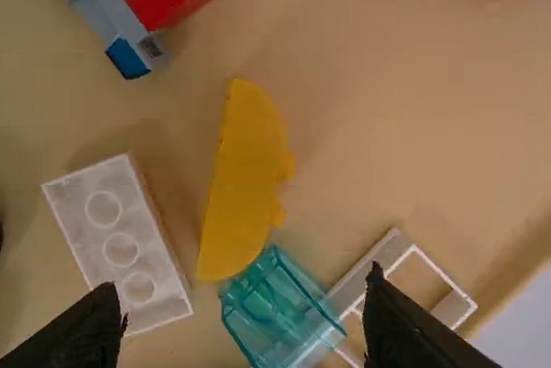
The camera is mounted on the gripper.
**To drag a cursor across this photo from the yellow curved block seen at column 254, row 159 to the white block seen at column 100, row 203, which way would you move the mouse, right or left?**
left

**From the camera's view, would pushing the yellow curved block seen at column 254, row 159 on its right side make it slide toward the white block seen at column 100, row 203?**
yes

